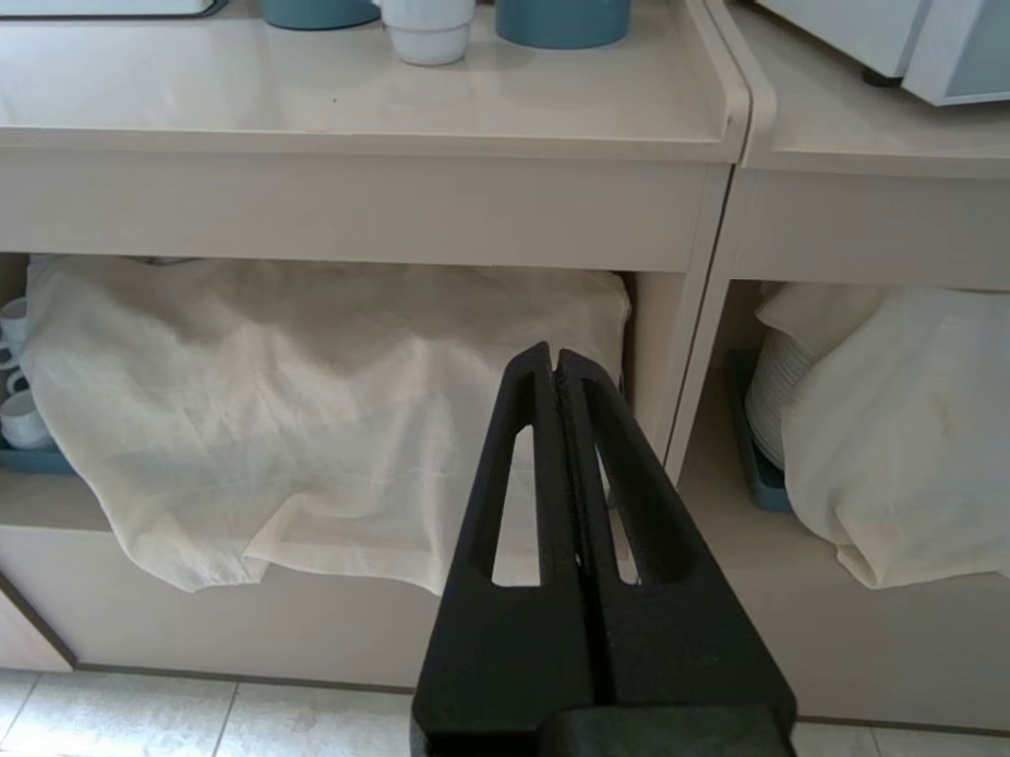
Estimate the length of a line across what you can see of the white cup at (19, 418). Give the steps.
Physical size ~ 6.9 cm
Edge pixels: (9, 397), (33, 449)
Size in the image = sqrt((33 - 9)**2 + (449 - 397)**2) = 57 px
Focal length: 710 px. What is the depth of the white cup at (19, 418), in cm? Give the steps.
Distance = focal length * physical size / size in the image = 710 * 6.9 / 57 = 85.9 cm
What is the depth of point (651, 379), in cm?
65.6
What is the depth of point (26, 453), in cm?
86.9
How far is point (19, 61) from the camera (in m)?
0.57
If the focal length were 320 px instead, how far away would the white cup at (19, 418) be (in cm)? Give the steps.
Distance = focal length * physical size / size in the image = 320 * 6.9 / 57 = 38.7 cm
